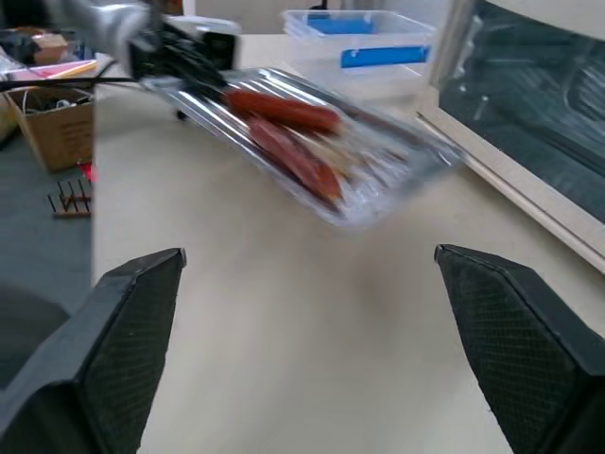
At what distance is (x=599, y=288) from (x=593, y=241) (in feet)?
0.149

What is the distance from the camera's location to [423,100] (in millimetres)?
401

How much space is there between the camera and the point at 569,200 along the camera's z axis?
285mm

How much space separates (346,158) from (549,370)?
0.198 metres

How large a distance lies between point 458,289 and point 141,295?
0.240 feet

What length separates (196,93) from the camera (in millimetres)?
313

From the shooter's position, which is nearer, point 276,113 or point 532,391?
point 532,391

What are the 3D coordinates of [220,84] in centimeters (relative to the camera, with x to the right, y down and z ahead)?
(-6.6, -12.1, 31.8)

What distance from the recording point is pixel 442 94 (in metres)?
0.383

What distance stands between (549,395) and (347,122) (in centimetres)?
24.8

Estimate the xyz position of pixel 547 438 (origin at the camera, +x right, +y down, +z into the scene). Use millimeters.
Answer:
(41, 35, 61)

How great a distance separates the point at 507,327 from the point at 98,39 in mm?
382

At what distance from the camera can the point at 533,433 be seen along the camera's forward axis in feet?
0.208

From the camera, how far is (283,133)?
0.262 meters

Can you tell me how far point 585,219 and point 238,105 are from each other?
0.275 metres

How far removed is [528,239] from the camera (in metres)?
0.329

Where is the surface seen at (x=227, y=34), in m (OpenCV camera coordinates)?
(-0.069, -0.189, 0.364)

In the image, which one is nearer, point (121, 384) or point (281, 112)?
point (121, 384)

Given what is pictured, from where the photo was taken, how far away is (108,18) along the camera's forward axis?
0.315m

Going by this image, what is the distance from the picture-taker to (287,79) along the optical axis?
1.127ft

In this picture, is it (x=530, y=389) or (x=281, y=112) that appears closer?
(x=530, y=389)
